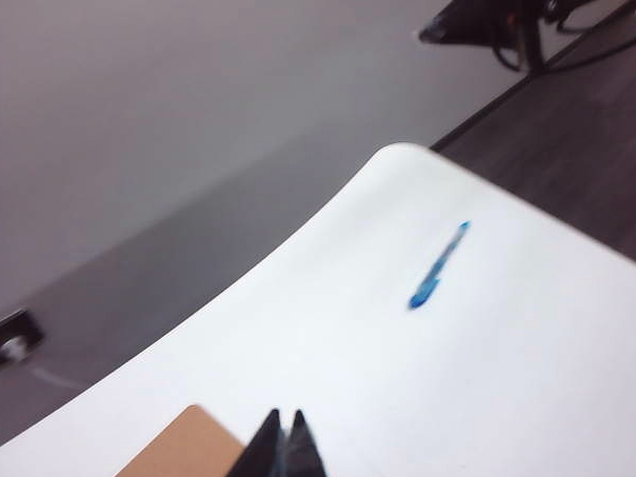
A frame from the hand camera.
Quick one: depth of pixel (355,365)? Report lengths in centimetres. Maybe 43.4 cm.
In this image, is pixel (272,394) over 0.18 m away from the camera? yes
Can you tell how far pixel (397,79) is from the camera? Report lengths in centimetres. 121.5 cm or so.
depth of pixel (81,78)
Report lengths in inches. It's about 23.9 in away.
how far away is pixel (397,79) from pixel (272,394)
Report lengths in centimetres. It's about 99.7 cm.
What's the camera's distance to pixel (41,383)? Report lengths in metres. Roughly 0.867 m from the viewpoint.
